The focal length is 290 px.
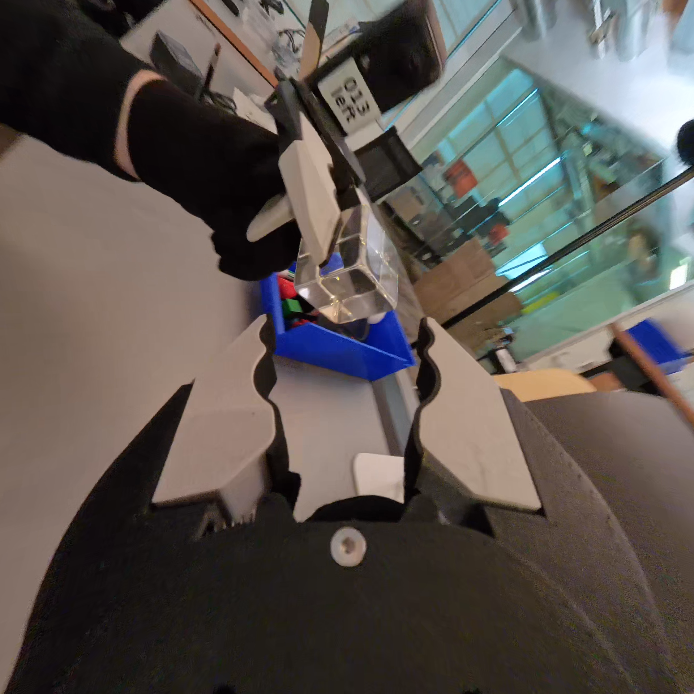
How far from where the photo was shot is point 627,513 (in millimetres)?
343

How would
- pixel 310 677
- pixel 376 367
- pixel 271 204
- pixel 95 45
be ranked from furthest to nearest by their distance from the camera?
pixel 376 367
pixel 95 45
pixel 271 204
pixel 310 677

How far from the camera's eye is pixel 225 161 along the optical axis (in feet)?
0.64

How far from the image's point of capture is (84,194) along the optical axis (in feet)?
1.21

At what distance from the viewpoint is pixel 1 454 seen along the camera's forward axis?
21.1 centimetres

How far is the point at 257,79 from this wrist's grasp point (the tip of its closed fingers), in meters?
1.68

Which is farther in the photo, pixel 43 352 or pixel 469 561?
pixel 43 352

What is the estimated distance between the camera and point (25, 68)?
0.19 meters

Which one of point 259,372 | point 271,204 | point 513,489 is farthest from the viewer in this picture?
point 271,204

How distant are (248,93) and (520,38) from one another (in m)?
4.72

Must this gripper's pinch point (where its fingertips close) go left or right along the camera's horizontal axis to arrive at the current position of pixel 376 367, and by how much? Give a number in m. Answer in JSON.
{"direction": "right", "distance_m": 0.055}

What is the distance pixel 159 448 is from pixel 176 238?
0.47m

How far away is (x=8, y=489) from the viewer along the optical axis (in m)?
0.20

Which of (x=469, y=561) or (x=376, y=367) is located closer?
(x=469, y=561)

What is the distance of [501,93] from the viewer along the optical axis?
4249 millimetres

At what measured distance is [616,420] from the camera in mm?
415

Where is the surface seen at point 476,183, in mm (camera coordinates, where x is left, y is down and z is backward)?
(-2228, -2810, -4992)

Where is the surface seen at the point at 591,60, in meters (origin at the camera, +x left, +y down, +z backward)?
(-2.520, -2.953, -3.001)

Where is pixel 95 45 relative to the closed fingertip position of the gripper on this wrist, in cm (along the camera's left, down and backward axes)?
(17.2, -19.1, -4.6)

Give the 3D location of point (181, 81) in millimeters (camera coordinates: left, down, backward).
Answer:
(396, -635, -696)

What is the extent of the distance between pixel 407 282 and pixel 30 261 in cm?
394.2

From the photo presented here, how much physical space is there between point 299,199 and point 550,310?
17.215ft

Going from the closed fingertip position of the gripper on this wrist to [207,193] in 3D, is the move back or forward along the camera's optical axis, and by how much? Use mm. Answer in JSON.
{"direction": "forward", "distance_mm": 56}

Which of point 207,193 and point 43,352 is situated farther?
point 43,352

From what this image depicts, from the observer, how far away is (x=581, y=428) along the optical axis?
1.325ft

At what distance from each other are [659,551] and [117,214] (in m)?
0.77

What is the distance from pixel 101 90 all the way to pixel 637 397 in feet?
2.38
